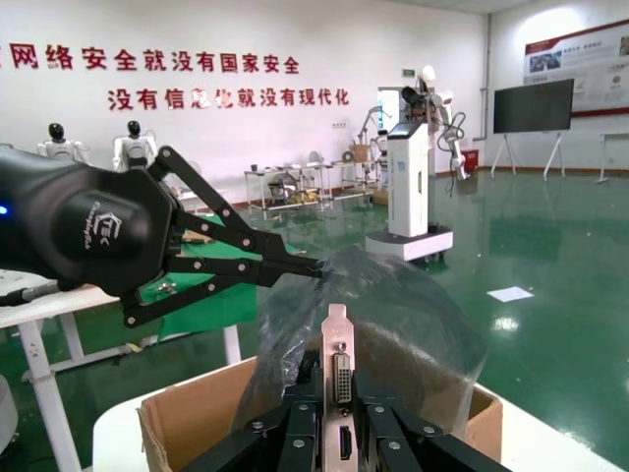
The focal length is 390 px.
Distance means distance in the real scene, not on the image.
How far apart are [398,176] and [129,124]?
4.138m

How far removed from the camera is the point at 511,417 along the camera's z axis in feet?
1.918

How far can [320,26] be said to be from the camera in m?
6.686

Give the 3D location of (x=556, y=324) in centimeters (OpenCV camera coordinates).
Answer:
(139.4, 49.6, 221.5)

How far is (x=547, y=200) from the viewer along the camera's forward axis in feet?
17.873

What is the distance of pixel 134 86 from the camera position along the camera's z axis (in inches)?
221.93

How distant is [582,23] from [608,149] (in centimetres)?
216.1

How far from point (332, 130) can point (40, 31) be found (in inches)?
177.48

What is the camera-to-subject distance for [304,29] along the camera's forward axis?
21.617 ft

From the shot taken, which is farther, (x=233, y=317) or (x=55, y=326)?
(x=55, y=326)

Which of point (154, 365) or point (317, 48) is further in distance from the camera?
point (317, 48)

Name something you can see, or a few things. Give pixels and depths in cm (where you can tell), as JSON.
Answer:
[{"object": "box", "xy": [196, 417], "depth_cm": 46.7}, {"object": "graphics card", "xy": [338, 356]}]

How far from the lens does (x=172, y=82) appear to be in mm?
5868

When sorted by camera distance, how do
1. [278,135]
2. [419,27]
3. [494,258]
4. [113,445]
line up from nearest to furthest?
[113,445] < [494,258] < [278,135] < [419,27]

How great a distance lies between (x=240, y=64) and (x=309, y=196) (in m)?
2.434

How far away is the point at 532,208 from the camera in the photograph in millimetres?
5089

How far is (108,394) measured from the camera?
188.9 cm

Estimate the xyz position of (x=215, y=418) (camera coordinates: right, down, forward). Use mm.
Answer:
(-127, 226, 482)
